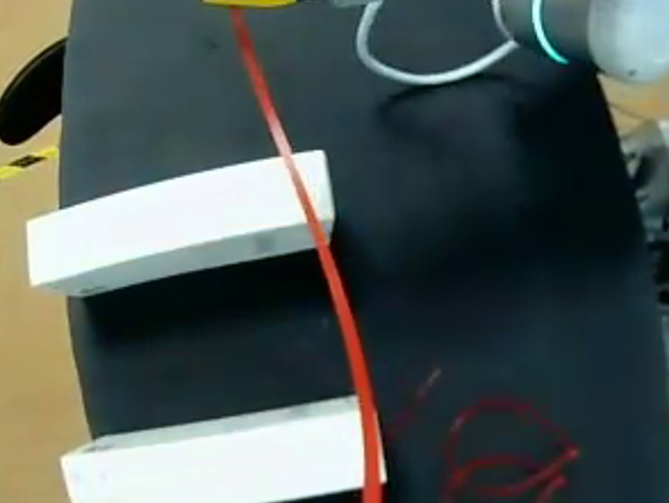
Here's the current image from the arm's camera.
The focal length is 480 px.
How far is the spot at (x=585, y=162) from me, looking through this camera? Answer in cm.
Around 53.7 cm
The spot at (x=465, y=1) or the spot at (x=645, y=139): which one is farther away from the camera?
The spot at (x=645, y=139)
What is the distance between the spot at (x=645, y=139) and the spot at (x=585, y=162), measured point to point? Answer in cm.
Around 83.2 cm
distance from camera to the spot at (x=162, y=3)? Answer in cm.
Around 55.4 cm
farther from camera: the spot at (x=73, y=479) than the spot at (x=194, y=19)?
Nope
